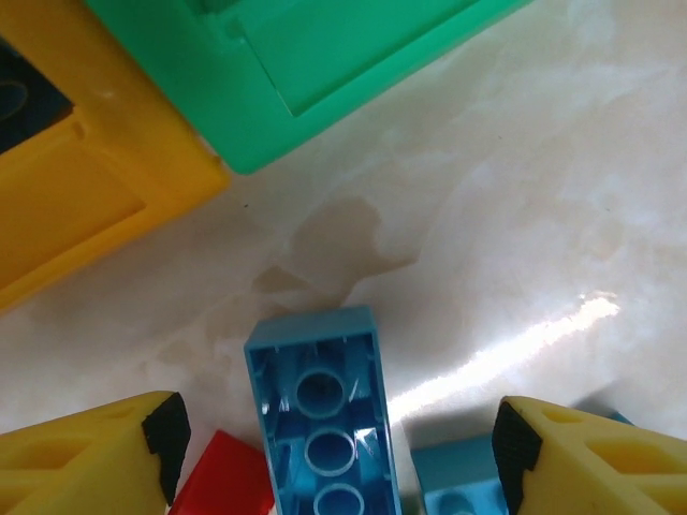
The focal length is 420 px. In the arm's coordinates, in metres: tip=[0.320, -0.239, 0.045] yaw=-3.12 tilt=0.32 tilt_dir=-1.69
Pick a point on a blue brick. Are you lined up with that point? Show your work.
Blue brick: at (313, 364)
Where the gripper would land: (338, 394)
Gap right in the picture ≈ -0.006 m
Gap up in the picture ≈ 0.008 m
Picture right, in the arm's axes = (cos(yaw), sin(yaw)) = (cos(-3.12), sin(-3.12)) = (-1.000, -0.022)
Picture up, in the arm's axes = (-sin(yaw), cos(yaw)) = (0.022, -1.000)
Move = gap right * picture right + gap up * picture up = -0.006 * (-1.000, -0.022) + 0.008 * (0.022, -1.000) = (0.006, -0.008) m
Target = tip + move = (0.320, -0.239) + (0.006, -0.008) = (0.326, -0.247) m
Distance to move = sqrt(0.006^2 + (-0.008)^2) = 0.010 m
Lined up (within 0.02 m)? 0.010 < 0.02, so yes
